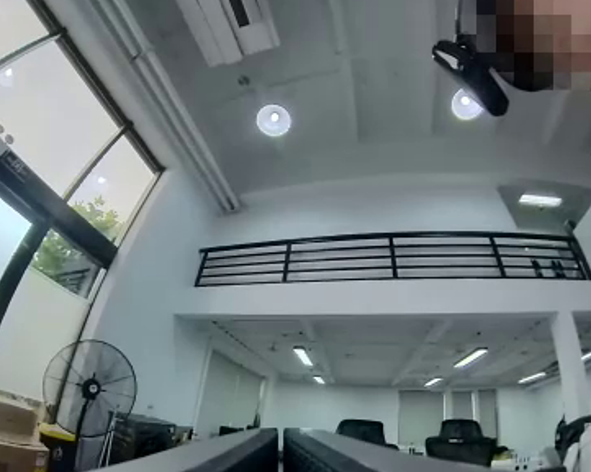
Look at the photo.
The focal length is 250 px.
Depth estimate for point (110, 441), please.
1376 millimeters
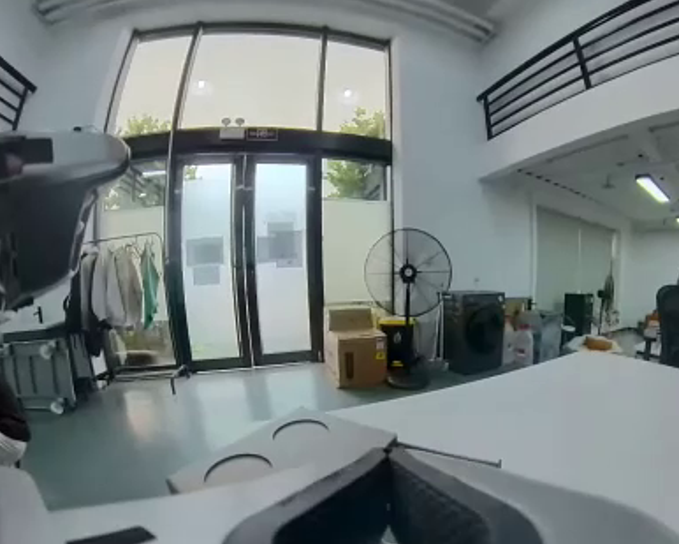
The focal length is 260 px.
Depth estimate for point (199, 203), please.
2815 millimeters
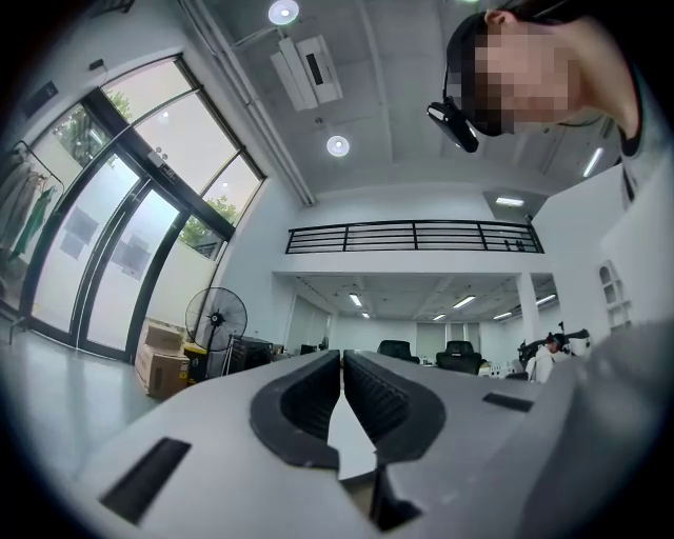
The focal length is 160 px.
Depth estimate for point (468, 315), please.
5319 millimeters
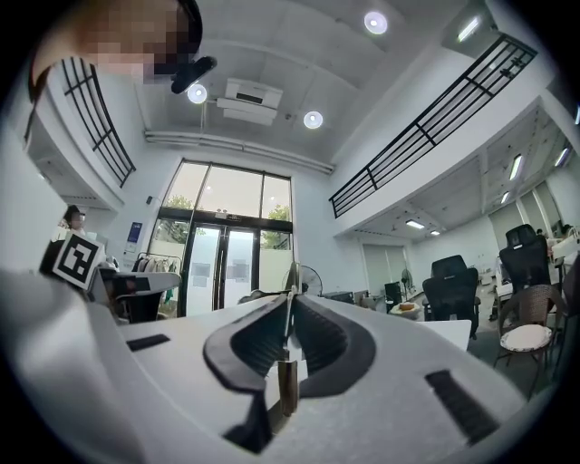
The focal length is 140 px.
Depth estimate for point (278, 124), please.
3871 millimeters
